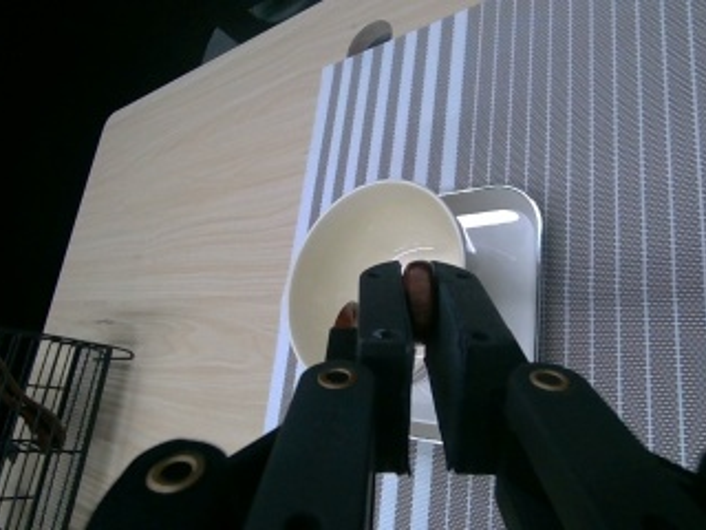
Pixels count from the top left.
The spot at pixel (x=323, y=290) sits 308 mm from the camera.
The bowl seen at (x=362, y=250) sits 313 mm from the camera.
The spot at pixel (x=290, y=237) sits 422 mm from the camera.
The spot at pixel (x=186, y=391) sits 453 mm from the camera.
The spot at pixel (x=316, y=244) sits 304 mm from the camera.
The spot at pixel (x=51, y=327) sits 698 mm from the camera.
